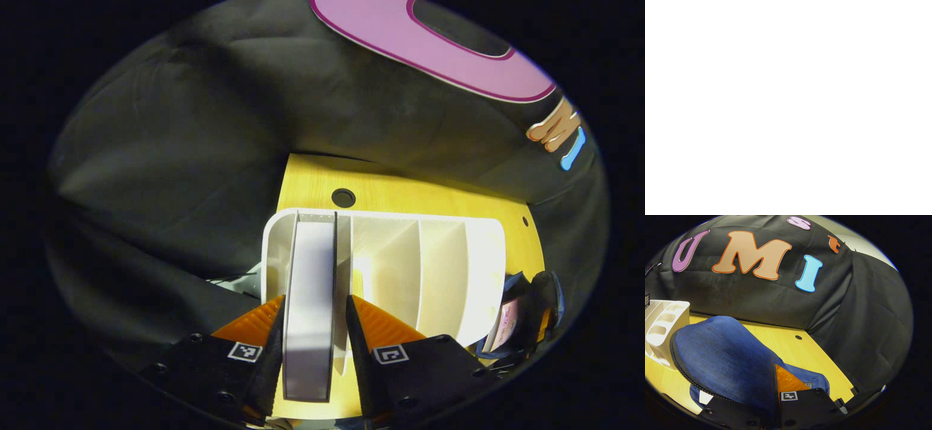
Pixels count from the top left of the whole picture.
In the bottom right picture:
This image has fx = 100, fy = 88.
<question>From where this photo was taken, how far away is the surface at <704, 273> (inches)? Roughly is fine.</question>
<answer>about 11 inches</answer>
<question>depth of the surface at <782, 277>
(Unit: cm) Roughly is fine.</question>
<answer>about 51 centimeters</answer>
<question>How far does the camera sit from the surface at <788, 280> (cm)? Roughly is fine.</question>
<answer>about 53 centimeters</answer>
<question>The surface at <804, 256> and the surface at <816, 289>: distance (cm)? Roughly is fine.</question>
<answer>about 28 centimeters</answer>
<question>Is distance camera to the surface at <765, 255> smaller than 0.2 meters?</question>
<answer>no</answer>
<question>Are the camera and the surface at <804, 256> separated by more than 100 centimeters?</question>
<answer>no</answer>
